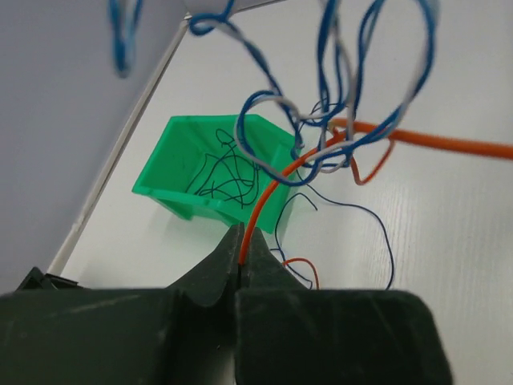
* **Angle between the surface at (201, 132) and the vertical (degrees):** 5 degrees
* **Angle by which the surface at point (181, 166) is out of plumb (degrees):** 2 degrees
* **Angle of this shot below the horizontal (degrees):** 51 degrees
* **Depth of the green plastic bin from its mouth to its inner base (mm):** 74 mm
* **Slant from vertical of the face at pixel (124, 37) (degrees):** 2 degrees
